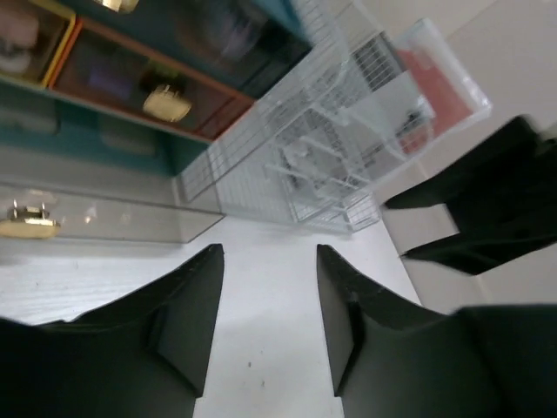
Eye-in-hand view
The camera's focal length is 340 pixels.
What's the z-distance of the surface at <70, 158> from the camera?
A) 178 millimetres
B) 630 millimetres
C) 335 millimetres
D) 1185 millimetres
C
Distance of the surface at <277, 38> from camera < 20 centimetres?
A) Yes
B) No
B
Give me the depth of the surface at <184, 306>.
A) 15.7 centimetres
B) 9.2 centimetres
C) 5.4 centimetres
B
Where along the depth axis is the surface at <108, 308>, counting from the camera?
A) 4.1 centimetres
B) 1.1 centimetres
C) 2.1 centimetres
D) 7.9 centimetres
D
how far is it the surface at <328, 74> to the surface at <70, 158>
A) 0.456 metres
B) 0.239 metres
A
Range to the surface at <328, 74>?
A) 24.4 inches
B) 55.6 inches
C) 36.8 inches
A
